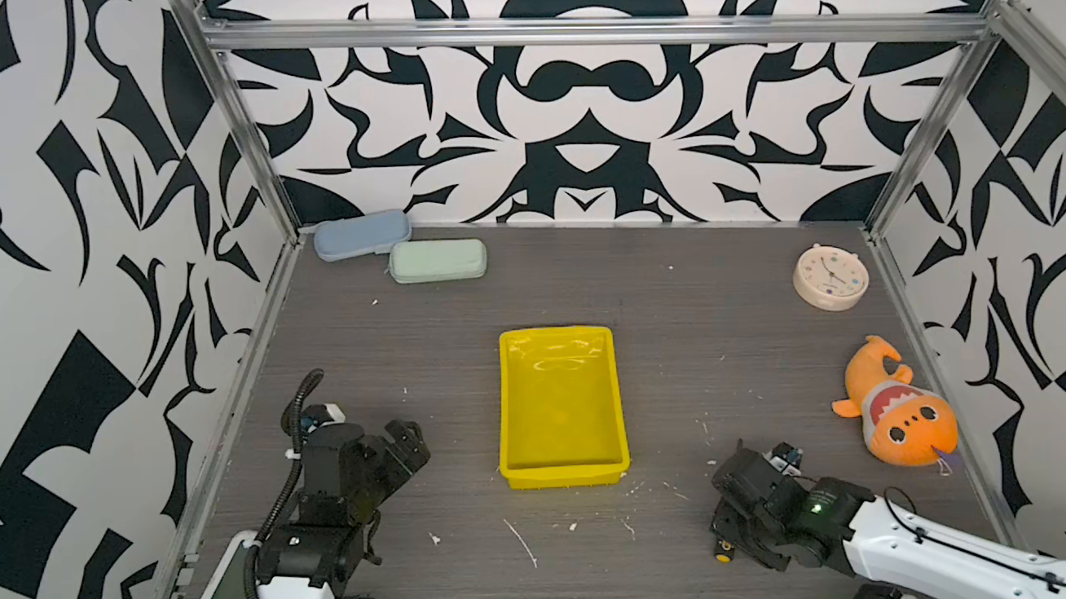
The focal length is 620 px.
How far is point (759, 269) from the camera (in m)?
1.16
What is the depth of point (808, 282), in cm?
110.7
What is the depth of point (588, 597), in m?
0.81
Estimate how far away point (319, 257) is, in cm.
116.2
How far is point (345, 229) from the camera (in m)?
1.20
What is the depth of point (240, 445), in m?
0.95
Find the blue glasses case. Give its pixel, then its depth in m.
(333, 240), 1.181 m
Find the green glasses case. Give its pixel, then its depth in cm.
(446, 257), 114.5 cm
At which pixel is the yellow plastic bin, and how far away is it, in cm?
(563, 424), 97.2 cm
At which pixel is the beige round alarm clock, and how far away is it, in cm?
(829, 278), 112.2 cm
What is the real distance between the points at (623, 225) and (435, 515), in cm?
67.8
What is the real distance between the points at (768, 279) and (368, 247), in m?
0.75
